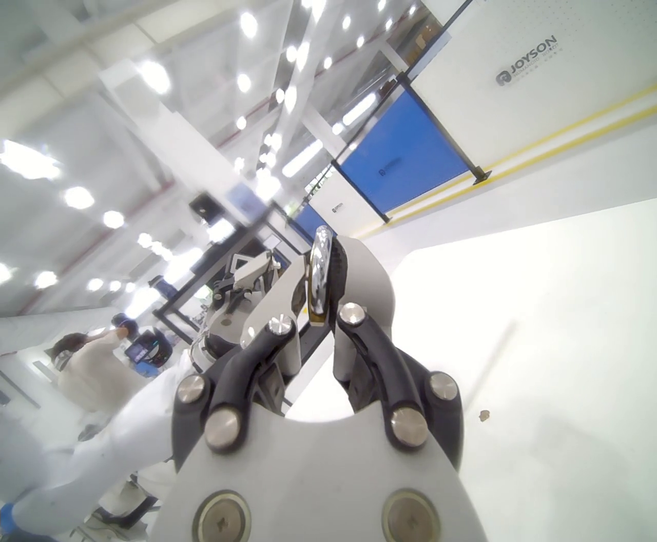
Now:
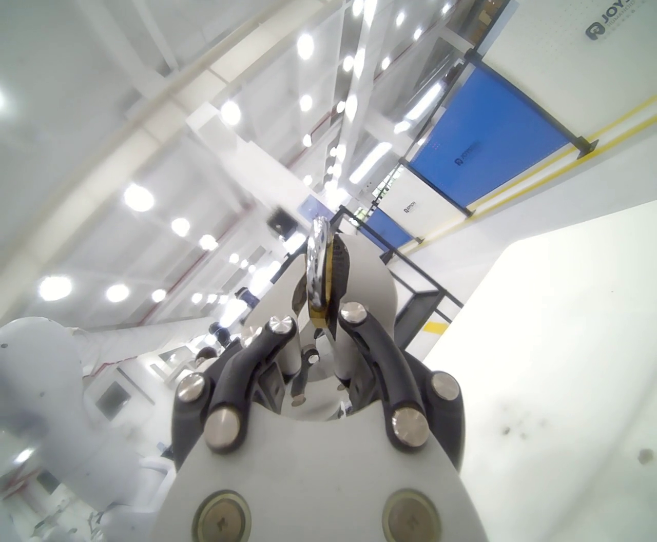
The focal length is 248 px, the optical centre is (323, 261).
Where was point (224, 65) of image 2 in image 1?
[153, 23]
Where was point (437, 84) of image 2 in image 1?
[372, 94]
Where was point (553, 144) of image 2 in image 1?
[456, 170]
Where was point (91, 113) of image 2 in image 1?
out of view
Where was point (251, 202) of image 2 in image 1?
[170, 180]
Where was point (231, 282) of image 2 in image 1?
[140, 268]
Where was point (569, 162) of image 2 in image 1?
[467, 187]
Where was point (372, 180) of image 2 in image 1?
[306, 176]
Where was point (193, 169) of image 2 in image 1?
[101, 133]
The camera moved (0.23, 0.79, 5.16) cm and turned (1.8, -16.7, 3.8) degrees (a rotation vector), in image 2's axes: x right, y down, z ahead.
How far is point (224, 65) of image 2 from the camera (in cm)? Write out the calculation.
In image 1: (153, 23)
Lens distortion: too large to triangulate
Depth ≈ 270.7 cm
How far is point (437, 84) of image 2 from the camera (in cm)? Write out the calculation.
In image 1: (372, 94)
Lens distortion: too large to triangulate
Depth ≈ 524.7 cm
